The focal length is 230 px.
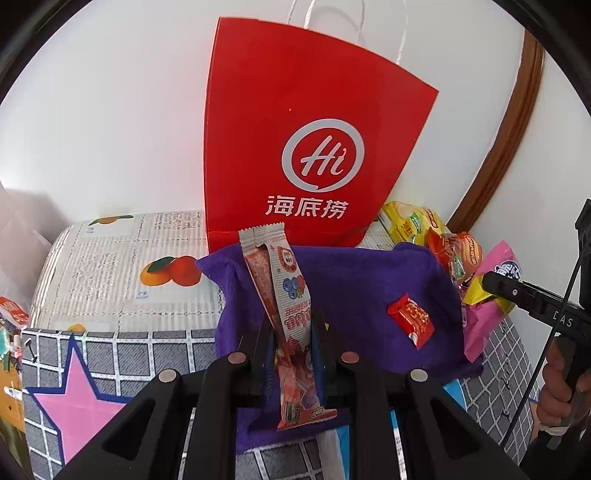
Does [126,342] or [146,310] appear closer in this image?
[126,342]

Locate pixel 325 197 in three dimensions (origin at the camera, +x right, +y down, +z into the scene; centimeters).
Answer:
(3.8, -6.6, 24.5)

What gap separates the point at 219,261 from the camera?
0.787 feet

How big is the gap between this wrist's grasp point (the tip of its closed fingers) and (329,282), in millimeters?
171

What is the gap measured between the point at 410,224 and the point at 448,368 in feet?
0.842

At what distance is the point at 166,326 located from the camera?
0.209 m

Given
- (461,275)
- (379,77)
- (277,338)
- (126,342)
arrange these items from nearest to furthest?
(277,338), (379,77), (126,342), (461,275)

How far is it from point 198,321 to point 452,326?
355 millimetres

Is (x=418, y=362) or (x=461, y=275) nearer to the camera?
(x=418, y=362)

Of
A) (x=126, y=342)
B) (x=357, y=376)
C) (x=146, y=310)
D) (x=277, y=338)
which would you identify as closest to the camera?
(x=357, y=376)

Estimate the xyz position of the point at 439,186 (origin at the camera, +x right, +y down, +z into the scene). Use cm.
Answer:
(37.5, -17.8, 46.7)

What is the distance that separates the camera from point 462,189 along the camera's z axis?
0.504 m

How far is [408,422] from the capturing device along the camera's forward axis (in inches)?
1.97

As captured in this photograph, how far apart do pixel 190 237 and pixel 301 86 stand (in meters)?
0.248

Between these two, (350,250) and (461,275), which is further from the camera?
(461,275)

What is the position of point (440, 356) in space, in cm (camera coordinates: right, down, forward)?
(21.1, 14.1, 24.8)

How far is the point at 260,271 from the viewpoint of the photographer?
0.098 metres

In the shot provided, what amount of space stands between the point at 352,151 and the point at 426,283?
252 mm

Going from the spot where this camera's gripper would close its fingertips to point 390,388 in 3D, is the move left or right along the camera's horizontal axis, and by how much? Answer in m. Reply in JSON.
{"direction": "right", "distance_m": 0.034}

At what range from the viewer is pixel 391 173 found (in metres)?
0.240

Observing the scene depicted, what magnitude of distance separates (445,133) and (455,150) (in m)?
0.073

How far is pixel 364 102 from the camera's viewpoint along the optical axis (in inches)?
6.41

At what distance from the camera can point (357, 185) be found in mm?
240

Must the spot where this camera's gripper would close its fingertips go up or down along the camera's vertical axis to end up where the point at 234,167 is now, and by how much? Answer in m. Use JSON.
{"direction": "up", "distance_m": 0.117}

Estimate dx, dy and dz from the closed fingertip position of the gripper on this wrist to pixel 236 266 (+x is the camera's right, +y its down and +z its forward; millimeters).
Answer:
(-59, -24, 115)

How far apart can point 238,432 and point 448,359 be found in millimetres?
289

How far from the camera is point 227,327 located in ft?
0.645
